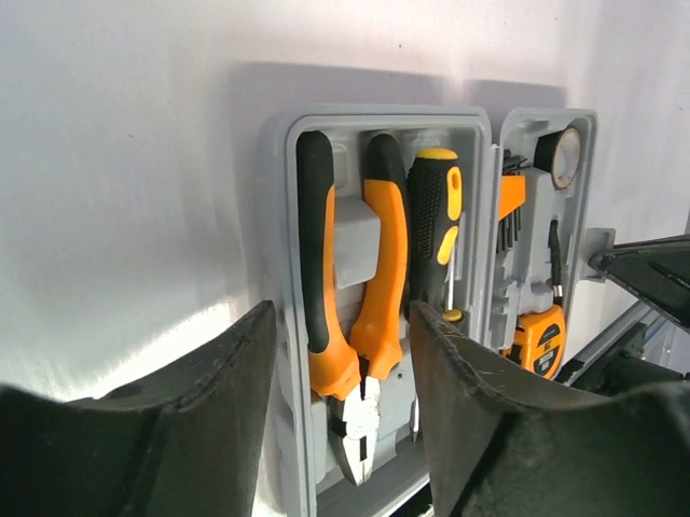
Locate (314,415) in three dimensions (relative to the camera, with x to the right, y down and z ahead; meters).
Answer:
(-0.014, 0.066, 0.177)

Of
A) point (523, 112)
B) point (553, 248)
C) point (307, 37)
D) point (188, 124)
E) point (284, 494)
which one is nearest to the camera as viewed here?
point (188, 124)

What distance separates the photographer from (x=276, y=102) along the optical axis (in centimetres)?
15.5

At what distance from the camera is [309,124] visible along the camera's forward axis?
138 millimetres

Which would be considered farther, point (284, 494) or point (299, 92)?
point (284, 494)

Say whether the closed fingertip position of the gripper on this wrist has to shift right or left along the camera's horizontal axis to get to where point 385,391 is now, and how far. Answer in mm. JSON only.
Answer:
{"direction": "right", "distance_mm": 20}

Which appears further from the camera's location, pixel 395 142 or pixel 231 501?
pixel 395 142

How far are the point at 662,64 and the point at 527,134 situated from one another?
0.899ft

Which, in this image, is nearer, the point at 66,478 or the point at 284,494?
the point at 66,478

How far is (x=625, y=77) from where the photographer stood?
1.169ft

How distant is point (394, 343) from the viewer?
0.185 metres

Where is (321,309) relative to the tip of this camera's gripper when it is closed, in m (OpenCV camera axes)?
(-0.008, 0.000, 0.008)

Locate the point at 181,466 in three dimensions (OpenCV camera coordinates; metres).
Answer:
(-0.027, 0.033, 0.067)

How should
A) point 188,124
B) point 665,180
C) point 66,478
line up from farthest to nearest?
point 665,180 > point 188,124 > point 66,478

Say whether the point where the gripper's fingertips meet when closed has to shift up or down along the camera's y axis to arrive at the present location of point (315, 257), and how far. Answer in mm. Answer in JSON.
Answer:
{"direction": "up", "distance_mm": 19}

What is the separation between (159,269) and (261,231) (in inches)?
1.55

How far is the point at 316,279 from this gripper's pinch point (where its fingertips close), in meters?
0.015

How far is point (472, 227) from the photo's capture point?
213 mm

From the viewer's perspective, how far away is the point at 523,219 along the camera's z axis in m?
0.264

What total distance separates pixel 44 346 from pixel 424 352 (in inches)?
4.45

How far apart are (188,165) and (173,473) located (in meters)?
0.103

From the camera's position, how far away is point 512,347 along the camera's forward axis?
0.287 m

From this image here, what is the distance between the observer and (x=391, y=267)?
0.177 meters

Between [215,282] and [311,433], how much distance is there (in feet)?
0.241

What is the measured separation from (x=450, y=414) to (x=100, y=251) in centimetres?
11.1

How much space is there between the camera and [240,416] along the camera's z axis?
101 millimetres

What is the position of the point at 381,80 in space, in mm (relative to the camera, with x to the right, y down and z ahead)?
(15, -79, 185)
